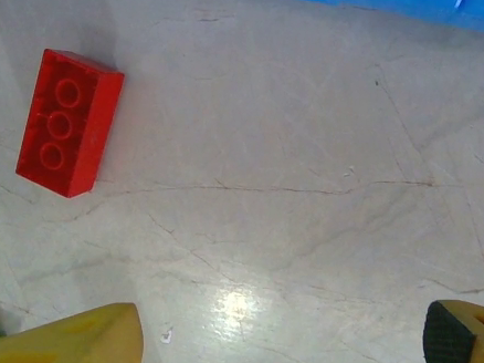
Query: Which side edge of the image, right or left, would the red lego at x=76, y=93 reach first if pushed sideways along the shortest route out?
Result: left
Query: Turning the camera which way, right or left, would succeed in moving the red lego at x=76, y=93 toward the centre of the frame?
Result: left
